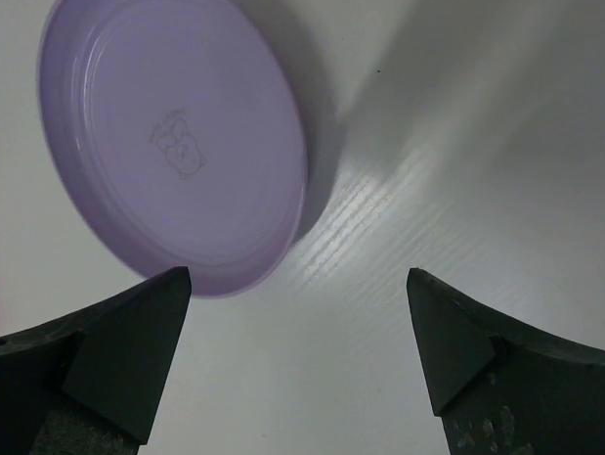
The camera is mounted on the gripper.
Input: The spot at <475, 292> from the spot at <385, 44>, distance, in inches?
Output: About 5.4 in
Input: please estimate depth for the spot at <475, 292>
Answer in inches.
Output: About 8.1 in
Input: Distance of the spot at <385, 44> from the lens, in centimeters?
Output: About 17.8 cm
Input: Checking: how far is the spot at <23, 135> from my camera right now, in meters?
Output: About 0.319 m
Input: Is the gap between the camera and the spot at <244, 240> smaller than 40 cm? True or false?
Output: True
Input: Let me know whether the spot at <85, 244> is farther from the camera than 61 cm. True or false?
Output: False
